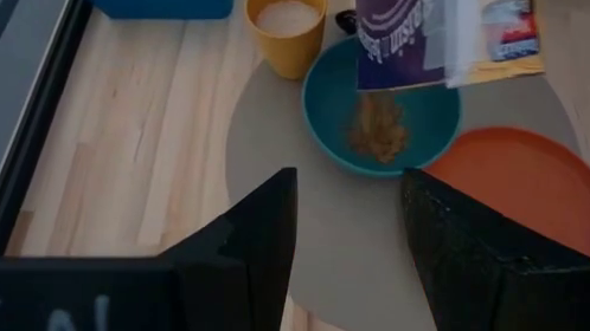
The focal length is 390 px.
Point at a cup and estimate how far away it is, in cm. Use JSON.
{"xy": [290, 52], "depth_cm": 37.8}
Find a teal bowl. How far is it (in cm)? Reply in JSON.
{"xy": [430, 104], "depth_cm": 39.1}
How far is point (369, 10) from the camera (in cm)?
27.0
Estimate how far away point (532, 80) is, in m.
0.447
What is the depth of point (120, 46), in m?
0.474
